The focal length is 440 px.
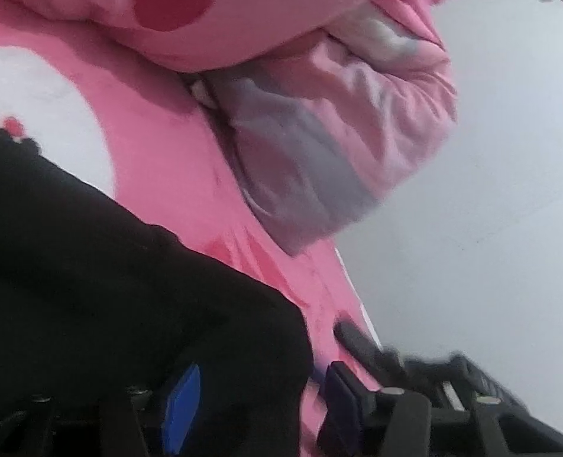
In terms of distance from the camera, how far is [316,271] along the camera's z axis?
1.348 feet

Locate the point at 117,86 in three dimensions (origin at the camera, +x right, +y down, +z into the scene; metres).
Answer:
(-0.098, -0.088, 0.247)

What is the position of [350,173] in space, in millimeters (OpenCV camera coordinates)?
(52, -42, 330)

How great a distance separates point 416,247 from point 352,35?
0.91m

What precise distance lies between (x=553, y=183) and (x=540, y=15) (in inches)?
21.99

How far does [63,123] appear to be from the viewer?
0.18m

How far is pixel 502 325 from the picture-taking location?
104.2 cm

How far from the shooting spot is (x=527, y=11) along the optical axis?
1117mm

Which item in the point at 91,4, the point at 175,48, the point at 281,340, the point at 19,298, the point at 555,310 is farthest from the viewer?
the point at 555,310

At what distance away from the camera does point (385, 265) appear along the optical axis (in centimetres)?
116.9

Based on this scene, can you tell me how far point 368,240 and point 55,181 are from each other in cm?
111.3

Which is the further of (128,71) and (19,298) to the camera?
(128,71)

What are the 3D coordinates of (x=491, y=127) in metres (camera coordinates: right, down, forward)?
(0.583, -0.291, 1.117)

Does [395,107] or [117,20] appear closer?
[117,20]

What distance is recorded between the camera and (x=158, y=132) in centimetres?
26.9

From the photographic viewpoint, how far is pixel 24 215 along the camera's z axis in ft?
0.36

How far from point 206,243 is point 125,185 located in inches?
2.46

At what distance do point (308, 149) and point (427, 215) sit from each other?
901mm

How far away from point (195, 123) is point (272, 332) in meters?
0.21

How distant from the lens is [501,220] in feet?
3.53

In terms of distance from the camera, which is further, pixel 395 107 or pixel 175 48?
pixel 395 107

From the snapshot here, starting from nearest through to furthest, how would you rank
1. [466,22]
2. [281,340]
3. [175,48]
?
[281,340] < [175,48] < [466,22]

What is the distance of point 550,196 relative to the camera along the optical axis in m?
1.04
